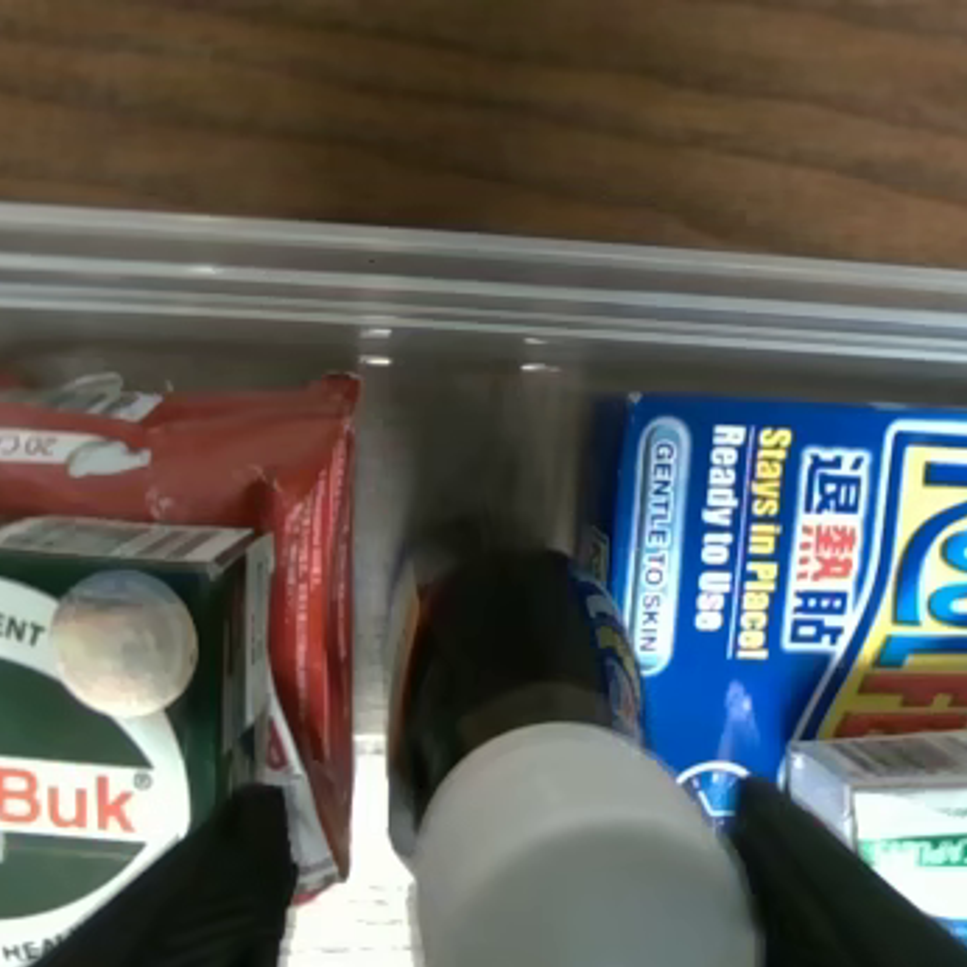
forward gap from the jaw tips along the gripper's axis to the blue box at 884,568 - 7 centimetres
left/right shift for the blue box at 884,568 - 7 centimetres right
